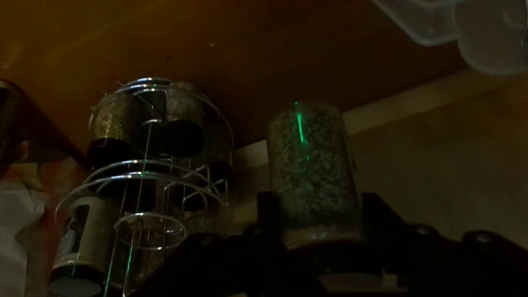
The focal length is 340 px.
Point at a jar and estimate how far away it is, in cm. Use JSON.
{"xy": [312, 167], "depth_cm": 15.6}
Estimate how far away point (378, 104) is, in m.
0.467
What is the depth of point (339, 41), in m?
0.404
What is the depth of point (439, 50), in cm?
42.4
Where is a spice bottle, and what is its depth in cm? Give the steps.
Position in the image: (81, 262)
Endpoints: (60, 241), (109, 255)
Span in the image = sqrt((109 - 60)**2 + (255 - 241)**2) = 51 px
Physical span ~ 4.5 cm
Depth = focal length * physical span / span in the image = 340 * 4.5 / 51 = 30.0 cm
